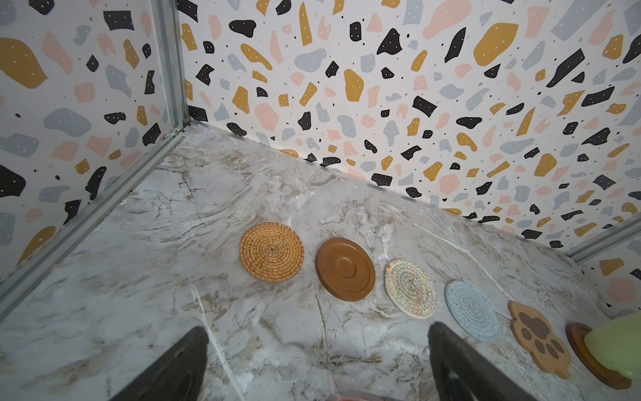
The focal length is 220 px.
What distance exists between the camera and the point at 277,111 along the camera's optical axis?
1.717 ft

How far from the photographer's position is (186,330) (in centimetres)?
27.6

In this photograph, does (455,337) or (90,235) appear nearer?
(455,337)

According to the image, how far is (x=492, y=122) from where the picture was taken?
493 millimetres

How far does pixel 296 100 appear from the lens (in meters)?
0.504

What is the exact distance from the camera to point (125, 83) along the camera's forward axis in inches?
15.29

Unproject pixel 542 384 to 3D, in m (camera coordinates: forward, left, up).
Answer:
(0.380, -0.386, -0.273)

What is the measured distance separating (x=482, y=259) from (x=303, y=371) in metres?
0.495

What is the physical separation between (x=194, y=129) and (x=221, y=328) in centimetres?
41.6

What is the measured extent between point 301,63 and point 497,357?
24.43 inches

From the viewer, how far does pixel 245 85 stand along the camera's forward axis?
49.2cm

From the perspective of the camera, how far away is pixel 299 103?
19.94 inches

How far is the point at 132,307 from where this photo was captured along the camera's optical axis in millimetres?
274

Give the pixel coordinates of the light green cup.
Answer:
(617, 343)

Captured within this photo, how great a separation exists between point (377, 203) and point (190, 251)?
0.409m

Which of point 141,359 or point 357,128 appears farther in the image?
point 357,128

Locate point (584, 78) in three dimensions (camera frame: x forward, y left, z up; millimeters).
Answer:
(423, -504, 235)
